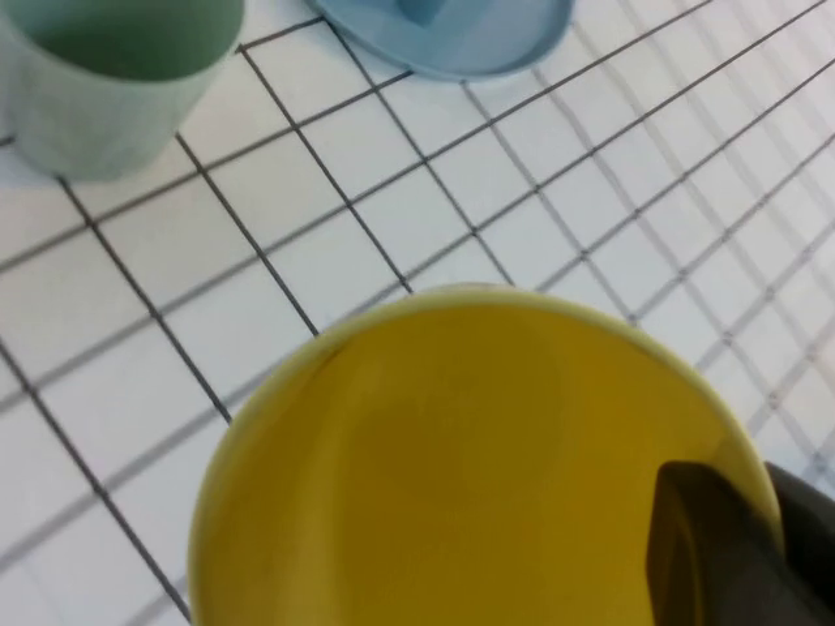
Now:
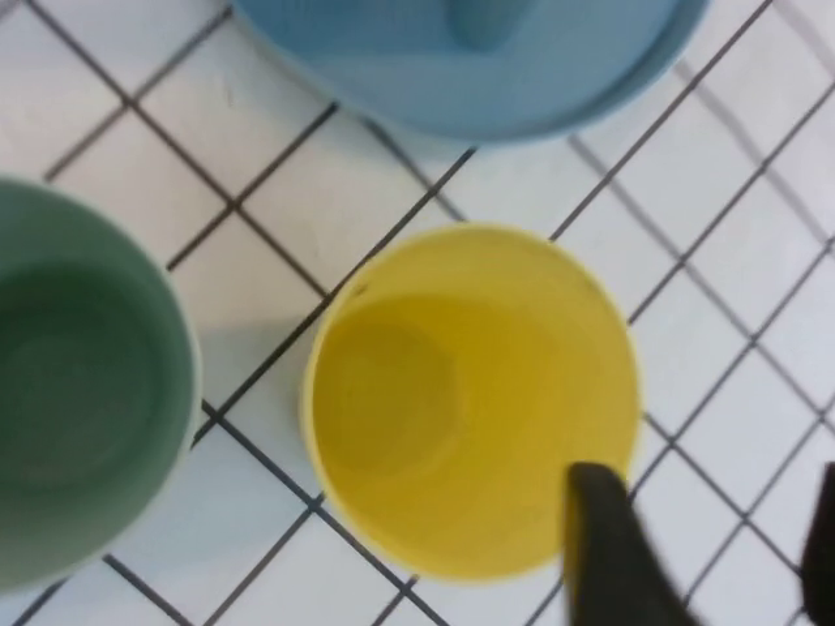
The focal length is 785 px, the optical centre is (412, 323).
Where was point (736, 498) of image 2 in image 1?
hidden
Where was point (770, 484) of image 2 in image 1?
hidden
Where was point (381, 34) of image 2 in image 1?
out of view
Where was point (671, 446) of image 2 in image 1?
hidden
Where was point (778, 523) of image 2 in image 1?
hidden
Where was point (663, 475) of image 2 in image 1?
hidden
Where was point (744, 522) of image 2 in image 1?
hidden
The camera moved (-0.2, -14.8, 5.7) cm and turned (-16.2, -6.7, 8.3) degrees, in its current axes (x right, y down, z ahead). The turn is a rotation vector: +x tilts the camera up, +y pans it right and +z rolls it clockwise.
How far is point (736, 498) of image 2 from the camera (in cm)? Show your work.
Same point in image 1: hidden, so can't triangulate
Depth by eye ~ 30.3 cm
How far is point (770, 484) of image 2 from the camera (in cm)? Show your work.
Same point in image 1: hidden, so can't triangulate
Depth by eye ~ 30.8 cm
